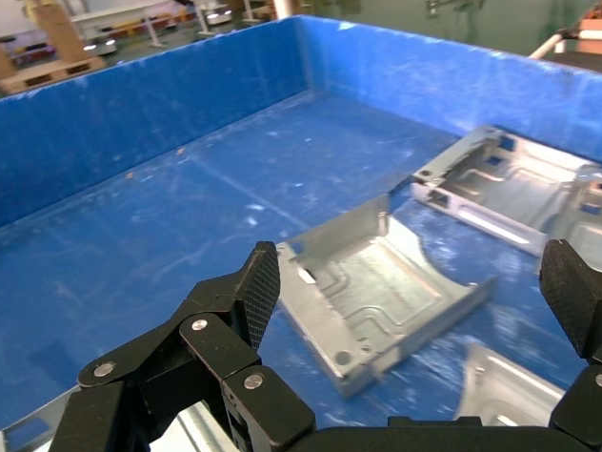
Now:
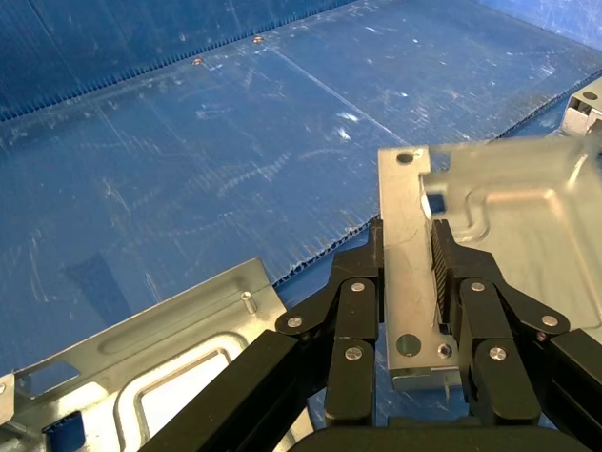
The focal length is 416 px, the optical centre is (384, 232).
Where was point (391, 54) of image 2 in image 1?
[289, 153]
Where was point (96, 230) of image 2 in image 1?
[53, 322]
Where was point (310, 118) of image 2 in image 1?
[225, 212]
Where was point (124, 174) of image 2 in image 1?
[73, 275]
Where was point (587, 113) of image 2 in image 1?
[424, 185]
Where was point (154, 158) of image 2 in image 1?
[98, 259]
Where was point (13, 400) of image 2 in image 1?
[4, 450]
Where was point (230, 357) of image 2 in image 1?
hidden
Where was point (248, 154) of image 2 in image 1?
[176, 246]
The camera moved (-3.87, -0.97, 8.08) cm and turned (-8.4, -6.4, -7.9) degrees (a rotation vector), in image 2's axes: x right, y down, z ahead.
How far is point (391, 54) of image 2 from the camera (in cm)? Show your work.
Same point in image 1: (289, 153)
Lens distortion: small
Without the rotation = (289, 153) rotated by (8.4, 6.4, 7.9) degrees = (350, 80)
Parallax in x = 350 - 391 = -41 px
Pixels from centre = 350 - 384 = -34 px
Depth = (focal length * move right - pixels from centre * move ahead) / parallax = (416 * (-3.87) - (-34) * 8.08) / (-41) = (-1609.92 - (-274.72)) / (-41) = -1335.2 / (-41) = 32.6 cm
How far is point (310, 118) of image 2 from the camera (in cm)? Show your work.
Same point in image 1: (225, 212)
Lens distortion: small
Without the rotation = (225, 212) rotated by (8.4, 6.4, 7.9) degrees = (282, 134)
Parallax in x = 282 - 310 = -28 px
Pixels from centre = 282 - 384 = -102 px
Depth = (focal length * move right - pixels from centre * move ahead) / parallax = (416 * (-3.87) - (-102) * 8.08) / (-28) = (-1609.92 - (-824.16)) / (-28) = -785.76 / (-28) = 28.1 cm
